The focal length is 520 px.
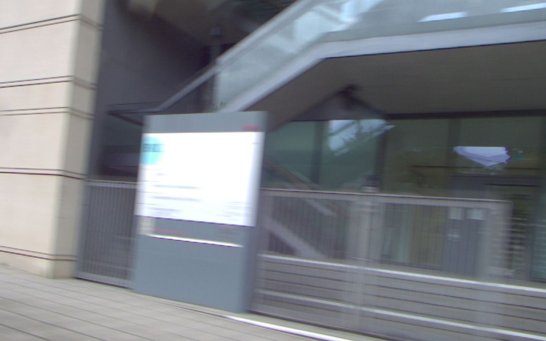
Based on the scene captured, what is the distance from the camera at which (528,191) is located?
15.1 meters

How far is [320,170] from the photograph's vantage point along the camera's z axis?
1486cm

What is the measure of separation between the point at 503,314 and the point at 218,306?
4818 mm

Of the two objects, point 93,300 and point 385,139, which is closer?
point 93,300

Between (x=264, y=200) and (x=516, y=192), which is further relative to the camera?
(x=516, y=192)

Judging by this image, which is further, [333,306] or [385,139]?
[385,139]

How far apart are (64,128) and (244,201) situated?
4255mm

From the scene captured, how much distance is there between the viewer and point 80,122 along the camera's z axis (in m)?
10.5

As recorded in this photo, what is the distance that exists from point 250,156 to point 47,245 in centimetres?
466

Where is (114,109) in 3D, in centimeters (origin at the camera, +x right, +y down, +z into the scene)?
(-422, -155, 1384)

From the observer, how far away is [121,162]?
41.6ft

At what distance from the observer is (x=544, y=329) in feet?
27.3

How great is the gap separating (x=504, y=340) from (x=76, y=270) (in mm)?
7946

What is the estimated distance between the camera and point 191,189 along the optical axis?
29.3ft

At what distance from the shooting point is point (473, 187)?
508 inches

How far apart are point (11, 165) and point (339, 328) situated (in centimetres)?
763

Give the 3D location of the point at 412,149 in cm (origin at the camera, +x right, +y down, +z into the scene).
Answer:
(372, -52, 1444)

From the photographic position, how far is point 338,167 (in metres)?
14.6

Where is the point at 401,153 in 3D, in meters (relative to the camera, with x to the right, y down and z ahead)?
(3.53, -0.42, 14.90)

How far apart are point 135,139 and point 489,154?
9.47m

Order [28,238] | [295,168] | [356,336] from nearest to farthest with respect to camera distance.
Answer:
[356,336] → [28,238] → [295,168]

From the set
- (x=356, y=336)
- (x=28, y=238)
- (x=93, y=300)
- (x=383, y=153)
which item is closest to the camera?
(x=356, y=336)

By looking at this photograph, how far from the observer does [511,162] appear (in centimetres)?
1457
